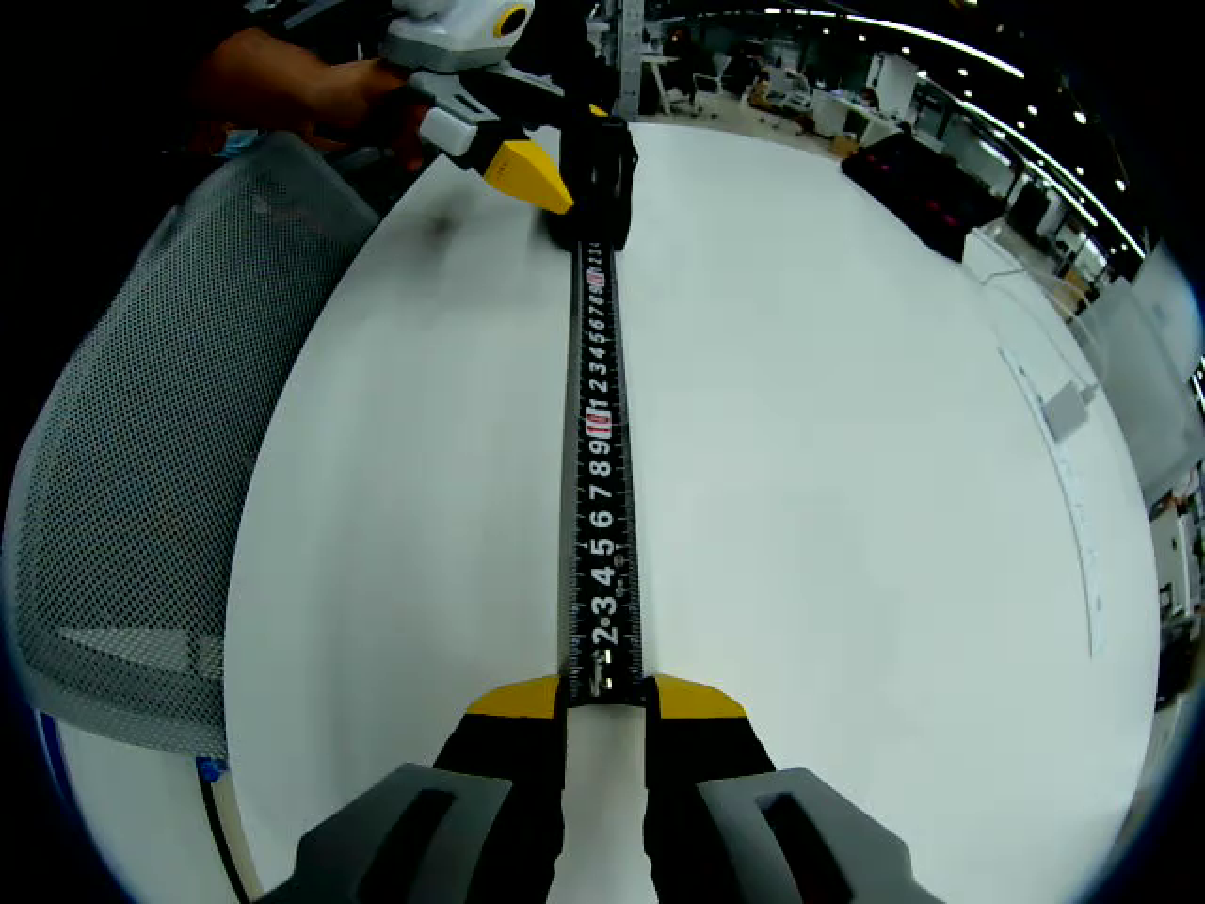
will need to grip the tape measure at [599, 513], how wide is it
The tape measure at [599, 513]: about 21 mm.
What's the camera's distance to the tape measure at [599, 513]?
It's roughly 134 mm from the lens.
